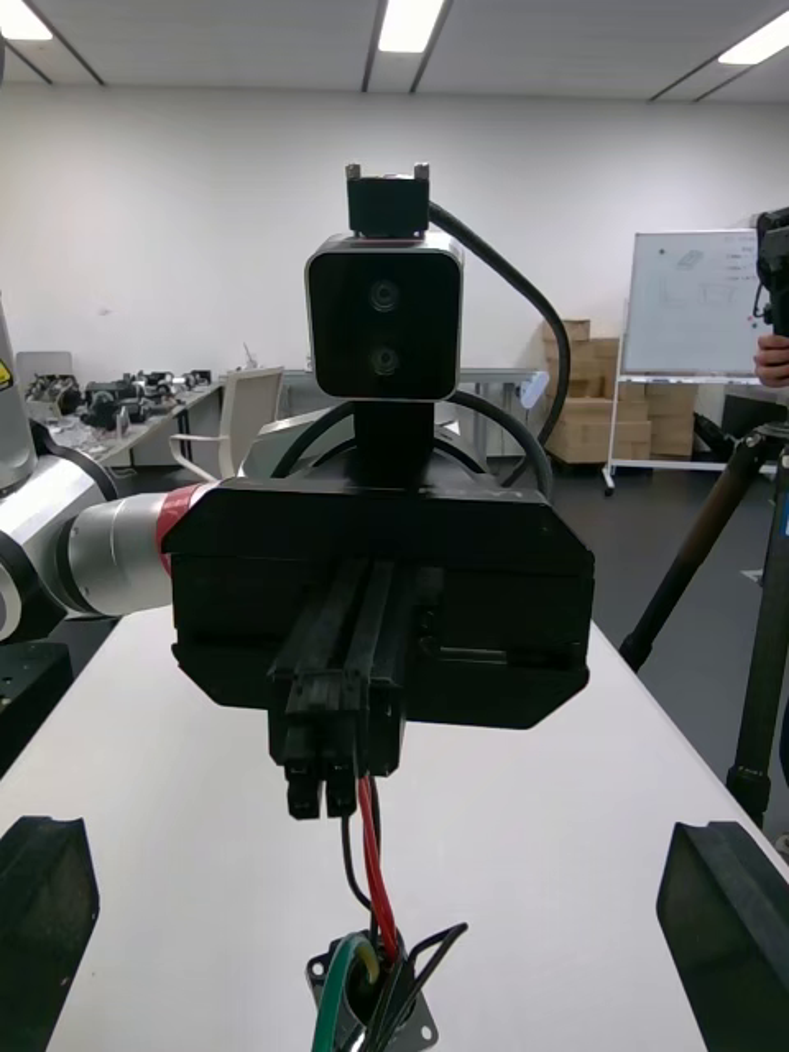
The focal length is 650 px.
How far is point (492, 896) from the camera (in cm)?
51.0
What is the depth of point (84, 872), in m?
0.096
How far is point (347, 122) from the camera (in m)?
4.566
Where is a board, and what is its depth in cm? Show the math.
Position in the image: (689, 301)
Edge pixels: (694, 373), (697, 231)
Apparent size = sqrt((697 - 694)^2 + (373 - 231)^2) = 142 px
True size: about 87.5 cm
Distance = focal length * true size / apparent size = 650 * 87.5 / 142 = 400.5 cm
